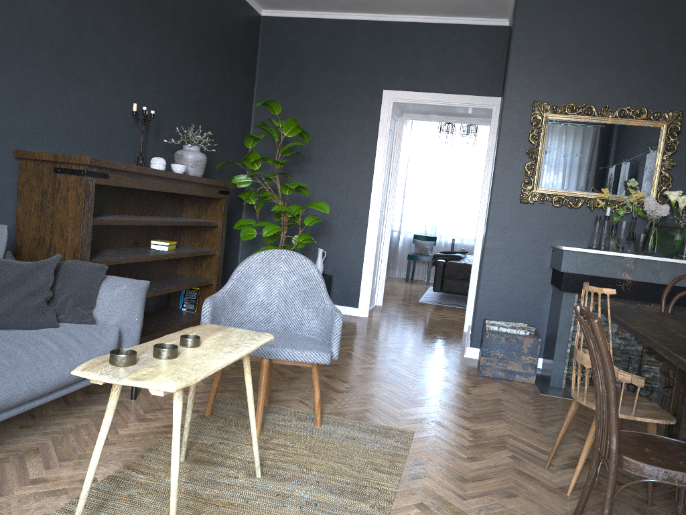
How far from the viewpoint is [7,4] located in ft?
9.80

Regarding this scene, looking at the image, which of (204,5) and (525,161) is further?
(204,5)

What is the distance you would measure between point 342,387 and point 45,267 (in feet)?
5.82

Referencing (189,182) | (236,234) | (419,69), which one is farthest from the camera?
(236,234)

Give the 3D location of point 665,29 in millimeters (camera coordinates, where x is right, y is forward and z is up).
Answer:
(2336, 4303, 1716)

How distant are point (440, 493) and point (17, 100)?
112 inches

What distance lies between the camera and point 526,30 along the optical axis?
4.51m

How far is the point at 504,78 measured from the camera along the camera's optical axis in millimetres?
5412

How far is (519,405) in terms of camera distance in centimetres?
358

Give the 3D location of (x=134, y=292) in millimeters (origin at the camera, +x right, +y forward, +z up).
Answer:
(-993, 2826, -122)

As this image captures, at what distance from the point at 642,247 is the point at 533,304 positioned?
877 millimetres

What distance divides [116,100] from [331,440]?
8.87 ft

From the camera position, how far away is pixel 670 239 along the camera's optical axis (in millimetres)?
4112

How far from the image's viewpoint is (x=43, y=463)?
7.14ft

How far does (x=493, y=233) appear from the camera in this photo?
15.3ft

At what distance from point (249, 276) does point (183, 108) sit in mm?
2447

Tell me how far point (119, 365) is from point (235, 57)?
464 cm

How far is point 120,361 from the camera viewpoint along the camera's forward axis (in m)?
1.62

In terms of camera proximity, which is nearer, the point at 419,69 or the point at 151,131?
the point at 151,131

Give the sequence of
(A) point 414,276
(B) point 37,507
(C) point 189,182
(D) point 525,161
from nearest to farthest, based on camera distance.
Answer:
(B) point 37,507 → (C) point 189,182 → (D) point 525,161 → (A) point 414,276

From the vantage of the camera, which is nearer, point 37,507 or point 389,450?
point 37,507

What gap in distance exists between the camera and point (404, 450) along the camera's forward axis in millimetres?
2663

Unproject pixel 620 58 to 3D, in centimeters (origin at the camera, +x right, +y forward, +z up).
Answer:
(204, 438, 153)
